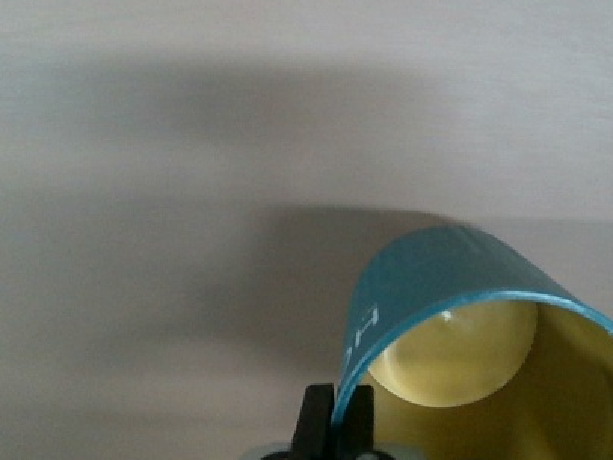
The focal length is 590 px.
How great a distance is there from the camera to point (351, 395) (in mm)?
137

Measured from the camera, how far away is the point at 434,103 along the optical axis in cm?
23.5

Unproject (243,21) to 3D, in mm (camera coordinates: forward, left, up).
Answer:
(240, 25, 86)

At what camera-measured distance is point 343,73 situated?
0.782 ft

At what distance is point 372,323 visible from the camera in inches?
5.76

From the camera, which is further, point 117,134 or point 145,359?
point 145,359

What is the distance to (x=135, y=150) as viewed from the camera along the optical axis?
0.260m

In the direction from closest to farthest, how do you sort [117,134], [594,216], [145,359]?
[594,216], [117,134], [145,359]

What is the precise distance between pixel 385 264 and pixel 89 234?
0.137 metres

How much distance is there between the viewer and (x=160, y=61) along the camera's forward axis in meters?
0.249

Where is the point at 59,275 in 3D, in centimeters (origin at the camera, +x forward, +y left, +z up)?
(27.8, 11.0, -2.0)

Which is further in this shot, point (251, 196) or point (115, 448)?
point (115, 448)

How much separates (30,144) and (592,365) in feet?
0.786

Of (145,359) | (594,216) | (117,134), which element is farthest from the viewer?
(145,359)

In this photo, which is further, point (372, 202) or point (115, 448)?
point (115, 448)

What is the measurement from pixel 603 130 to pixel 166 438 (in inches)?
9.51

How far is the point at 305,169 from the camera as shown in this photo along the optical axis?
25.0cm

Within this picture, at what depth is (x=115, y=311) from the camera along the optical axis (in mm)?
278

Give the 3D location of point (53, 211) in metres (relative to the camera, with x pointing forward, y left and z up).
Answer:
(0.272, 0.110, 0.008)

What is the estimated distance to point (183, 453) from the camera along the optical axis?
11.42 inches

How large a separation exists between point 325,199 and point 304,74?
53 mm

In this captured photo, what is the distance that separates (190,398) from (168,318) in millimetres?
40

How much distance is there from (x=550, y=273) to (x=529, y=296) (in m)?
0.124
